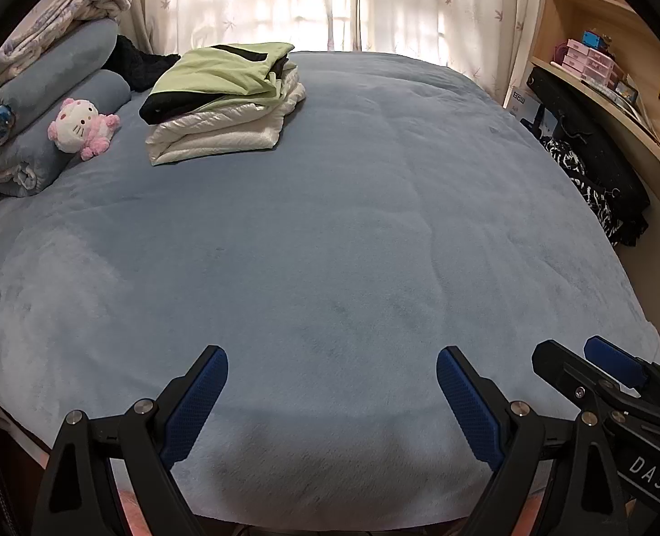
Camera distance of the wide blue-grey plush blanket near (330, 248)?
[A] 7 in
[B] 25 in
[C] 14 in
C
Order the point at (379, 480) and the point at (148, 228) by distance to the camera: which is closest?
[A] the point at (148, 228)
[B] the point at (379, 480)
B
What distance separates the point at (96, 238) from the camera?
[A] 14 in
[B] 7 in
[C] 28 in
A
